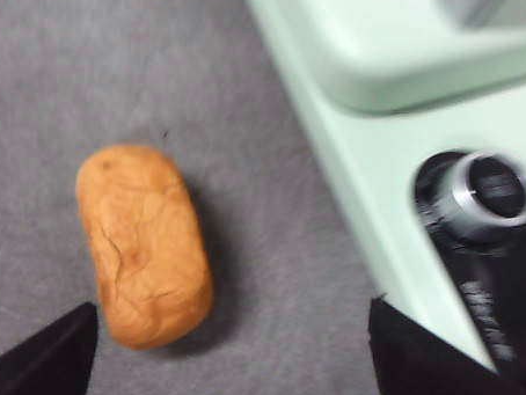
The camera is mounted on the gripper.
<question>Hey, is the knob at (482, 199) within 22 cm of your fingertips right now? True or false?</question>
<answer>true</answer>
<question>Hey, is the potato at (137, 212) within 5 cm of your fingertips right now? True or false?</question>
<answer>false</answer>
